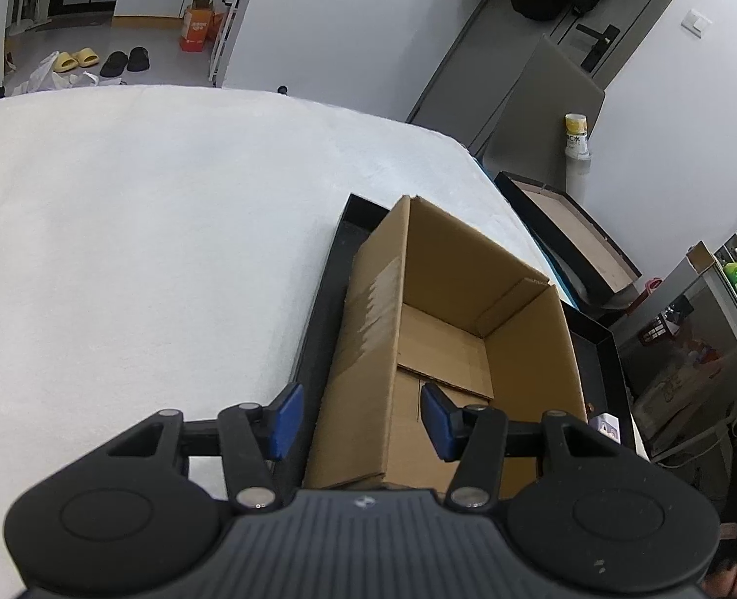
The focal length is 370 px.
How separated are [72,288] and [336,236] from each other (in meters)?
0.221

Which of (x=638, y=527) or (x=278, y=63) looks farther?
(x=278, y=63)

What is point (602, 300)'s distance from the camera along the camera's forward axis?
0.571 metres

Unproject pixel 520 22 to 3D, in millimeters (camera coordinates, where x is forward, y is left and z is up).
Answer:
(1029, -589, 1071)

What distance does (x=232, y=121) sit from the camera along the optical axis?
41.7 centimetres

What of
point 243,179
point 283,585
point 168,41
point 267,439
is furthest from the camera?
point 168,41

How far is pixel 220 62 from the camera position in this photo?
120.9 centimetres

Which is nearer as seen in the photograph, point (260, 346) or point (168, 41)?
point (260, 346)

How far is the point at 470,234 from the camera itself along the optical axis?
26.2 cm

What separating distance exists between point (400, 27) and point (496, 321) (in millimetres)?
1459

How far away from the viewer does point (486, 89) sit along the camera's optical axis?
122.3 cm

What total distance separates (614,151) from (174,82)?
1708 millimetres

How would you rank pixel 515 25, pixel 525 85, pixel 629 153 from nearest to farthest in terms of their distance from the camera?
pixel 525 85 < pixel 629 153 < pixel 515 25

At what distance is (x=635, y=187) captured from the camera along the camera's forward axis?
80.2cm

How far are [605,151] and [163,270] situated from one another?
1.141 meters

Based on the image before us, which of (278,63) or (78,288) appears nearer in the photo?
(78,288)

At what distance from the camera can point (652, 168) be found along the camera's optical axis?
2.452ft

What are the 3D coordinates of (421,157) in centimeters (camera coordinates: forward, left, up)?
(56.7, -8.7, 23.2)

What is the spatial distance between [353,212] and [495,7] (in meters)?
1.475

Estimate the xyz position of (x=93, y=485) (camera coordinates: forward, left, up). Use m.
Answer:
(0.050, 0.054, -0.037)

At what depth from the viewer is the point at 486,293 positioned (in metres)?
0.299

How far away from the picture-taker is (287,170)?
397 mm

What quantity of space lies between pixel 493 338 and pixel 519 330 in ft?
0.108
